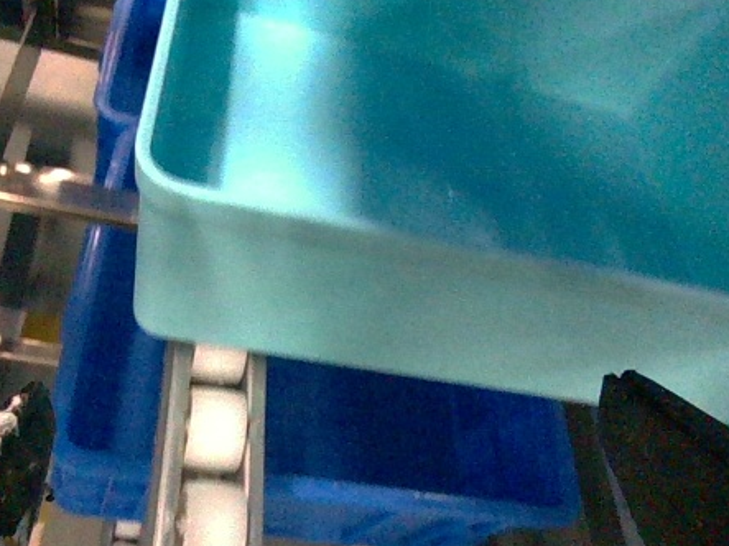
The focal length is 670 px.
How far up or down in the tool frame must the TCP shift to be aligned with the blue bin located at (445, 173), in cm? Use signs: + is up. -7.7
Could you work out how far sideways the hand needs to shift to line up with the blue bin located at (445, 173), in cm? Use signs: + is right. 8.6
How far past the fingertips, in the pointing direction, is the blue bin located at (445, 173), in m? 0.259
